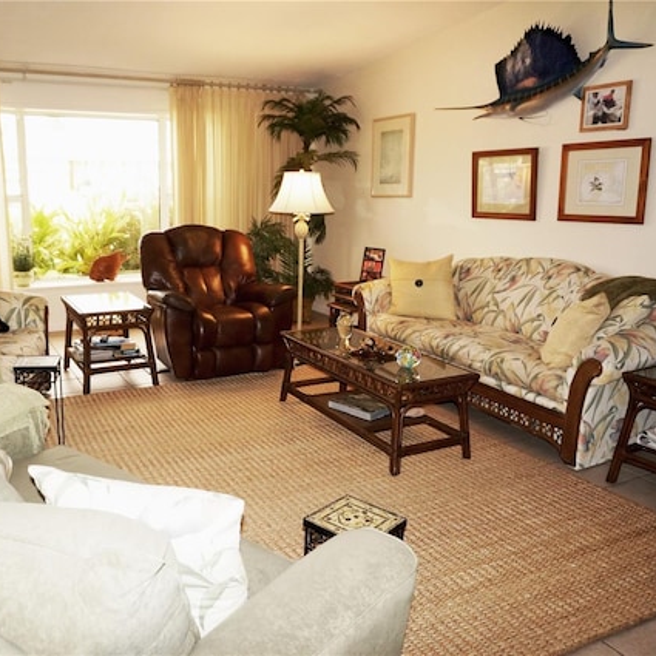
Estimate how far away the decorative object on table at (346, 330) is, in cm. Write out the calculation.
Endpoints: (347, 313), (344, 349)
Physical span ≈ 21.7 cm
Span in the image = sqrt((347 - 344)^2 + (349 - 313)^2) = 36 px
Focal length ≈ 630 px
Distance from the camera = focal length * physical span / span in the image = 630 * 21.7 / 36 = 379.8 cm
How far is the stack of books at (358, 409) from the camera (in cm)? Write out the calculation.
Endpoints: (332, 397), (388, 415)
Physical span ≈ 33.1 cm
Span in the image = sqrt((388 - 332)^2 + (415 - 397)^2) = 59 px
Distance from the camera = focal length * physical span / span in the image = 630 * 33.1 / 59 = 353.4 cm
